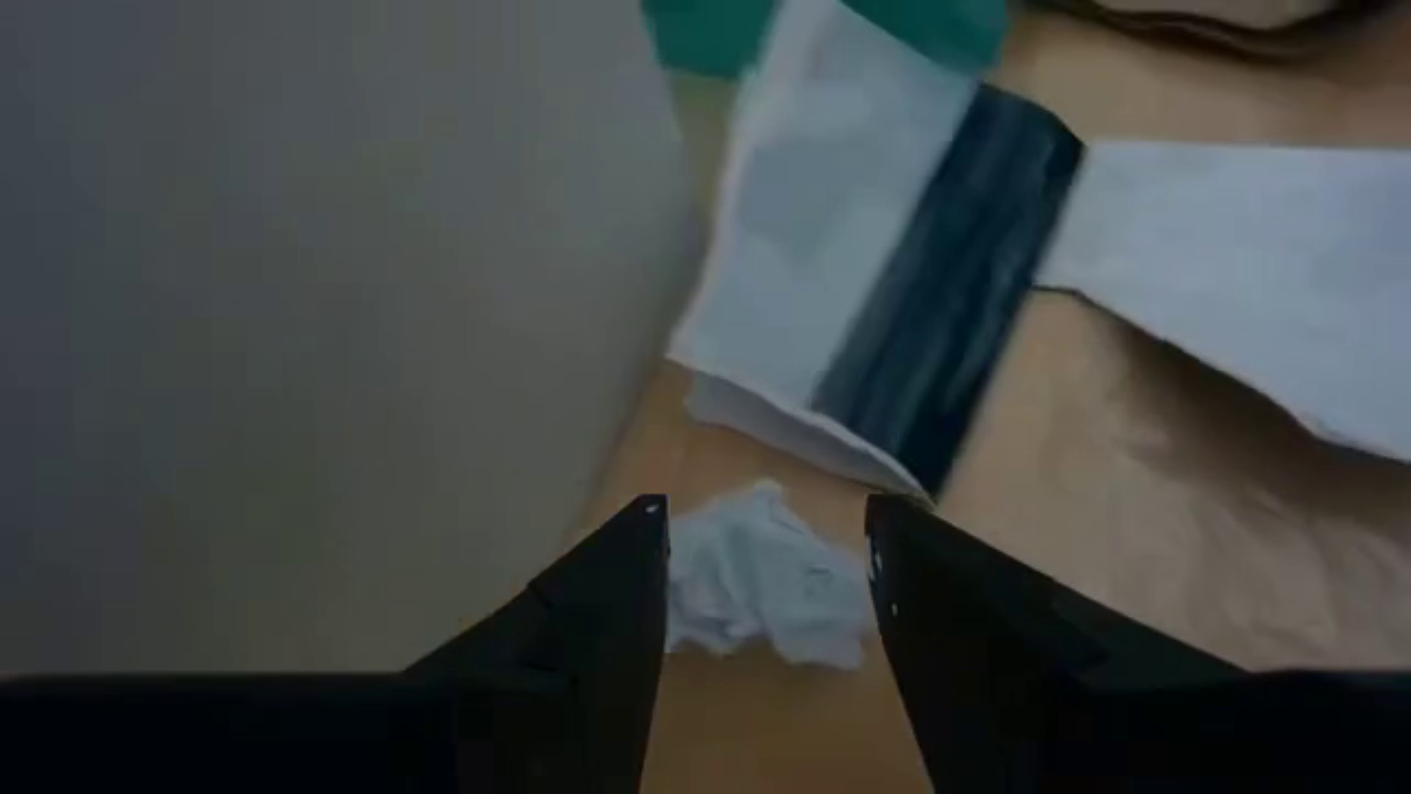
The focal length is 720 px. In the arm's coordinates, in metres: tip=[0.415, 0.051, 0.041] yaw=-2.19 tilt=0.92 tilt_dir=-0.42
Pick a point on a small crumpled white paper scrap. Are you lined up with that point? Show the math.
Small crumpled white paper scrap: at (761, 596)
Spot straight below the gripper: (792, 559)
Gap right in the image ≈ -0.006 m
Gap up in the image ≈ -0.005 m
Image right, in the arm's axes = (cos(yaw), sin(yaw)) = (cos(-2.19), sin(-2.19)) = (-0.580, -0.814)
Image up, in the arm's axes = (-sin(yaw), cos(yaw)) = (0.814, -0.580)
Move = gap right · image right + gap up · image up = -0.006 · (-0.580, -0.814) + (-0.005) · (0.814, -0.580) = (-0.001, 0.008) m
Target = tip + move = (0.415, 0.051) + (-0.001, 0.008) = (0.414, 0.059) m
Length of the move = √((-0.001)² + 0.008²) = 0.008 m
Lined up (within 0.02 m)? 0.008 < 0.02, so yes
